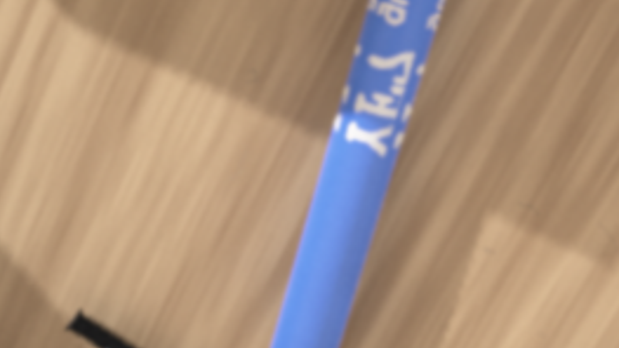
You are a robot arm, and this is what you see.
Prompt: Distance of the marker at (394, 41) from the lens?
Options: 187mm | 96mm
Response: 187mm

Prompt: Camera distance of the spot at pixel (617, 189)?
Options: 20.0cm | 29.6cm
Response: 20.0cm

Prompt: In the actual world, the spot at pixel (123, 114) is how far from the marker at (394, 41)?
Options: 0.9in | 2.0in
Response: 2.0in

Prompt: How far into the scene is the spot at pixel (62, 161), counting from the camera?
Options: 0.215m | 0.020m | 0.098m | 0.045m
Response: 0.215m

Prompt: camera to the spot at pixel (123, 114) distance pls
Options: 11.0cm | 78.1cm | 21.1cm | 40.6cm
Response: 21.1cm

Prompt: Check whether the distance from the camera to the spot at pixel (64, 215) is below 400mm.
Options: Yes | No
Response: Yes

